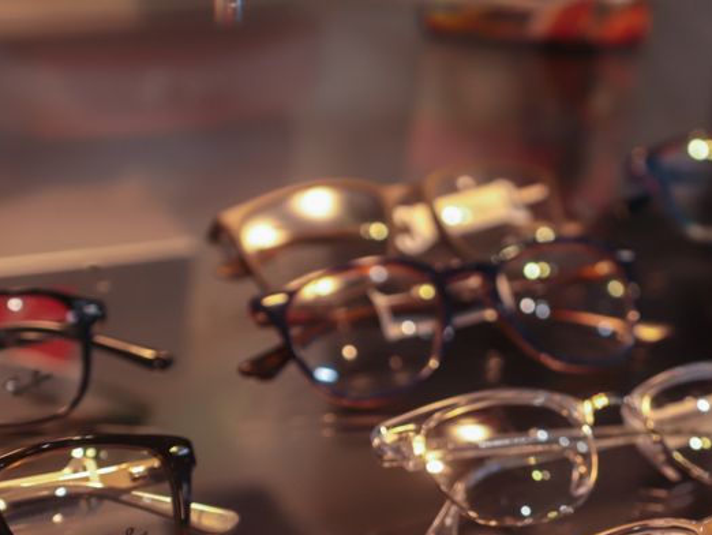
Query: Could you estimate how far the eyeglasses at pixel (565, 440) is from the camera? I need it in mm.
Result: 539 mm, roughly.
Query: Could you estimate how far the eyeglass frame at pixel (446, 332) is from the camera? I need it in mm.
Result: 573 mm, roughly.
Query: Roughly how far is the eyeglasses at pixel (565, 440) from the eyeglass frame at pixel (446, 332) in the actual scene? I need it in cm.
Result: Around 5.9 cm.
